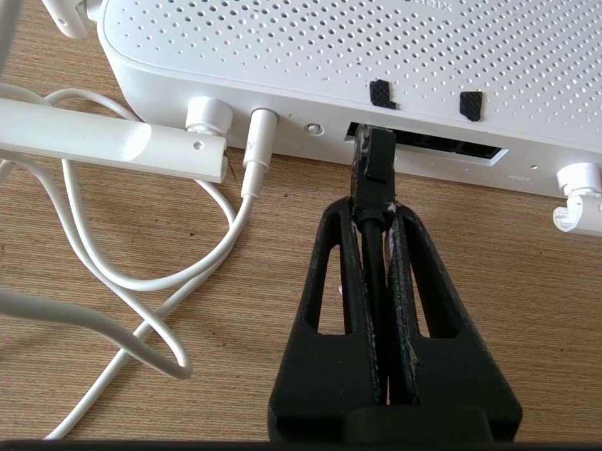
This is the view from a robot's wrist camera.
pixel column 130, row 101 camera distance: 13.0 cm
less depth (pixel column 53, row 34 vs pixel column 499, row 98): Pixel column 499, row 98
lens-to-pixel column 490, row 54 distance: 12.9 cm
